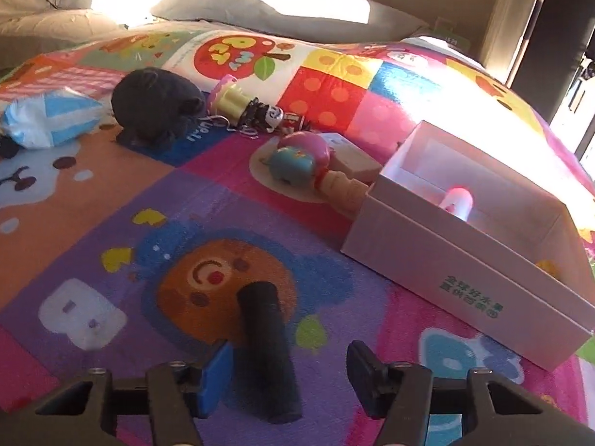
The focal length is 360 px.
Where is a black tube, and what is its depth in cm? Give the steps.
Position in the image: (265, 354)
Edges: (249, 357), (289, 348)
Apparent span = √((289 − 249)² + (357 − 348)²) = 41 px
Physical span ≈ 2.1 cm
Distance from the camera = focal length × physical span ÷ apparent span = 360 × 2.1 ÷ 41 = 18.4 cm
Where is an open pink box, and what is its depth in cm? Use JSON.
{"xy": [468, 268], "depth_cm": 21.7}
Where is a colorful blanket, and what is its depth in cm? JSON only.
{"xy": [40, 235], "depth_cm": 20.7}
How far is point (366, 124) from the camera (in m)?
0.44
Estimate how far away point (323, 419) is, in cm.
17.0
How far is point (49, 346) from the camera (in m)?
0.16
